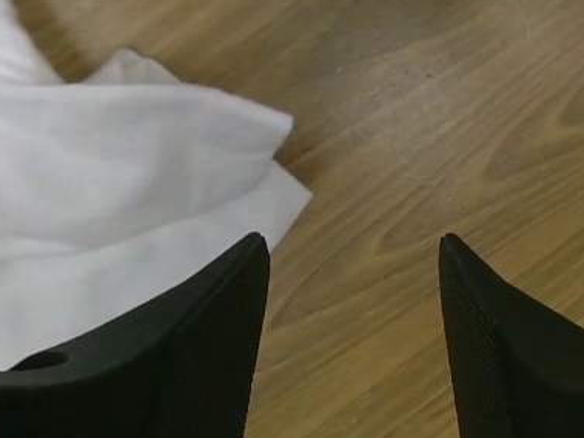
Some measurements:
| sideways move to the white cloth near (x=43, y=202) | left: 2.9 in |
